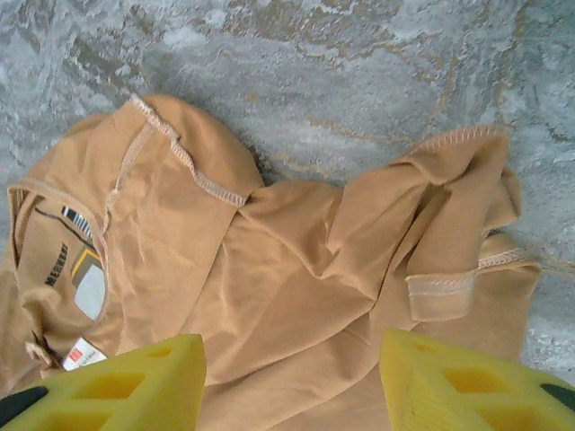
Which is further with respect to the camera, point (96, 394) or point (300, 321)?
point (300, 321)

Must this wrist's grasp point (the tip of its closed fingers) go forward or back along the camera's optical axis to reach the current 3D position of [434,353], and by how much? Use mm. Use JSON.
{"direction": "back", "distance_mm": 18}

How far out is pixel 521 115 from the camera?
7.44 inches

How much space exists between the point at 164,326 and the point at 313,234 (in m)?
0.140

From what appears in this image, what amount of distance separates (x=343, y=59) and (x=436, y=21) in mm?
56

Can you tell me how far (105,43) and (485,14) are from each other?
282mm

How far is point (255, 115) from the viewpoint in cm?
24.7

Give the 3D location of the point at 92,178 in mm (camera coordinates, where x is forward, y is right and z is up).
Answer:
(285, -160, 31)

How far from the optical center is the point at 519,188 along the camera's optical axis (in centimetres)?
19.2

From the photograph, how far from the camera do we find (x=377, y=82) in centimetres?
21.5

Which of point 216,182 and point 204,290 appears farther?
point 204,290

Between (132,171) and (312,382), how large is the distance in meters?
0.202

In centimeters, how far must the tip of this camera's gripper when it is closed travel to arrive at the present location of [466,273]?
10.8

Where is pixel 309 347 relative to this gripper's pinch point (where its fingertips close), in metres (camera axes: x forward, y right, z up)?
(0.133, 0.012, -0.050)

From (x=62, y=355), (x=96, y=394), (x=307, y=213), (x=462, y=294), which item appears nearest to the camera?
(x=96, y=394)

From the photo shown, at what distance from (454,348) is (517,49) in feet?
0.601

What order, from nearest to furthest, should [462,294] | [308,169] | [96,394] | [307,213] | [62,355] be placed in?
[96,394], [462,294], [307,213], [308,169], [62,355]

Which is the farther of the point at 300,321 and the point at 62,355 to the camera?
the point at 62,355

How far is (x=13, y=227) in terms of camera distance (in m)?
0.334

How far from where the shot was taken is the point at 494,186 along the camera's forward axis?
17.1cm

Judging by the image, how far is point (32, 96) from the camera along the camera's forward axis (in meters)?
0.329

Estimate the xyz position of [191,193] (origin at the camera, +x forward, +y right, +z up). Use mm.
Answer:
(236, -65, 15)

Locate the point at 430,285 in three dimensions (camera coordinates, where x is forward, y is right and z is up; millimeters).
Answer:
(172, 70, -34)

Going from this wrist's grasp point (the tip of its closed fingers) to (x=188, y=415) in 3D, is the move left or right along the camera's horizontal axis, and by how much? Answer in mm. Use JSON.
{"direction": "left", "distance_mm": 24}

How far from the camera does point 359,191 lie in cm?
19.5

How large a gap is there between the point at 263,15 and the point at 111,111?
6.00 inches

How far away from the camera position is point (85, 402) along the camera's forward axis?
6.0 centimetres
